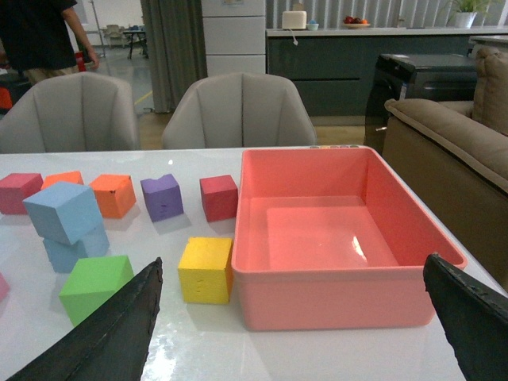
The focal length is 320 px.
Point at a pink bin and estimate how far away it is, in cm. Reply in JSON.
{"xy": [336, 240], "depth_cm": 52.7}
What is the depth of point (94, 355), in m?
0.065
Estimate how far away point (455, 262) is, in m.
0.336
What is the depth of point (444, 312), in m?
0.089
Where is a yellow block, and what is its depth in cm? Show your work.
Pixel: (205, 273)
Opposite edges: (205, 237), (205, 302)
Apparent size = 302 - 237 = 65 px
Real size: about 8.4 cm
Depth = focal length * real size / apparent size = 320 * 8.4 / 65 = 41.4 cm
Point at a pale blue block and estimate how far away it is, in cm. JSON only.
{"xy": [94, 245], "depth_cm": 46.8}
